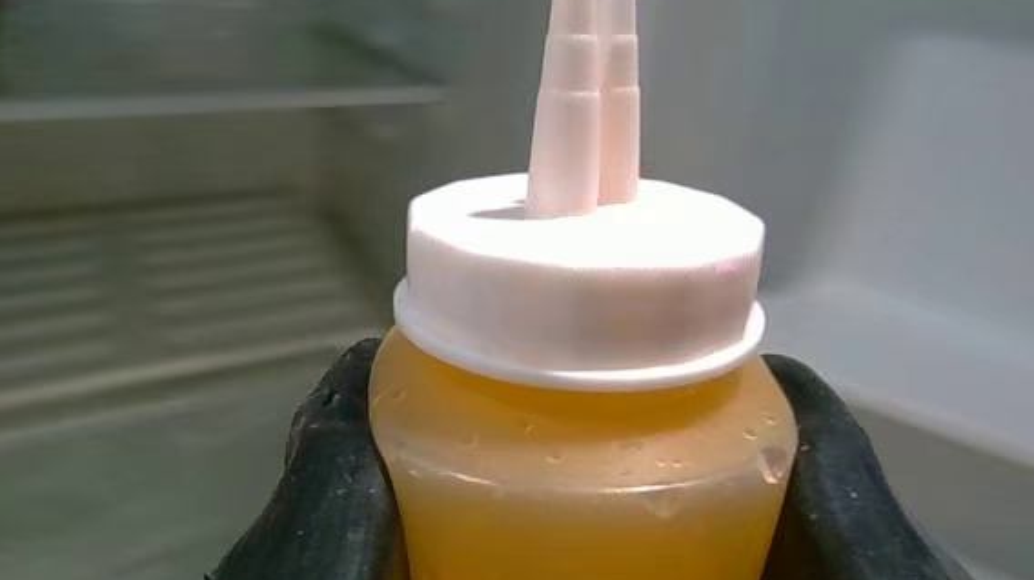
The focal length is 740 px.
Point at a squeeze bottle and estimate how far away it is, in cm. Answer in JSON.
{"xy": [585, 431], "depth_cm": 6.0}
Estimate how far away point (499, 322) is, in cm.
6.0
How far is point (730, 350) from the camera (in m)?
0.065
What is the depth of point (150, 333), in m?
0.457
